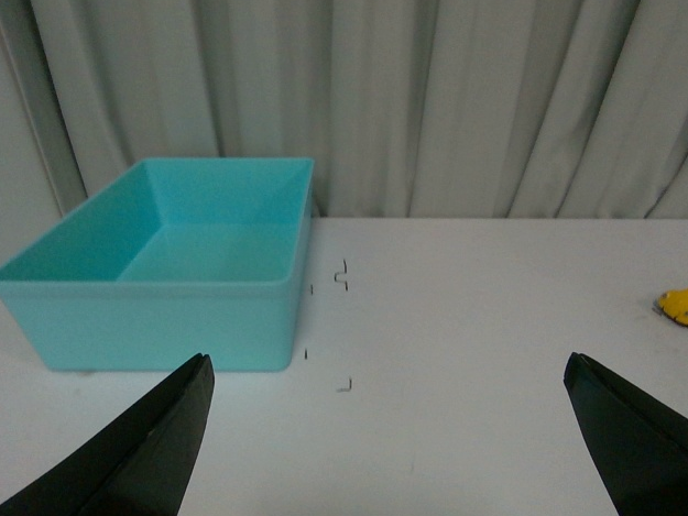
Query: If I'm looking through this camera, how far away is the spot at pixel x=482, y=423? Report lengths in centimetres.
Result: 38.9
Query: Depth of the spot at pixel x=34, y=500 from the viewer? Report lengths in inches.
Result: 2.4
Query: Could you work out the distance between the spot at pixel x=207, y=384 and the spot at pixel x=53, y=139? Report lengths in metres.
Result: 0.587
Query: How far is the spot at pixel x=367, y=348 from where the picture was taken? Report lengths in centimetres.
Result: 46.5
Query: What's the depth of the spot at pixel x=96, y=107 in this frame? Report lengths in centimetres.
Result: 54.0
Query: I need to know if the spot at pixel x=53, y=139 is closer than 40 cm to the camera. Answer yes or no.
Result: No
